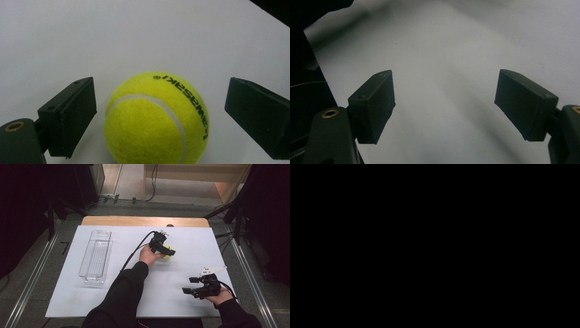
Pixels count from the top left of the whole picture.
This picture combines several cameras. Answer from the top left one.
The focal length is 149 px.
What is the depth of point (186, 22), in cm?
19.9
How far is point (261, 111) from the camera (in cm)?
7.5
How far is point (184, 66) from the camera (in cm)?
16.9
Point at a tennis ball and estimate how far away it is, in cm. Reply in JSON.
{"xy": [155, 120], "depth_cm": 7.1}
